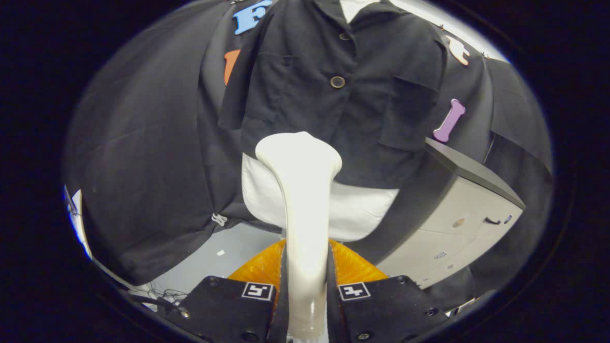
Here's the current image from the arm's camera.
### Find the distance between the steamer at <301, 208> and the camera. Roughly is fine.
125 mm

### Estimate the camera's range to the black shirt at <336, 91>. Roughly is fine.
248 mm

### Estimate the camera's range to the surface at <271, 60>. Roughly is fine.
242 mm

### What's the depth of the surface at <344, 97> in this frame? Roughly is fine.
248 mm

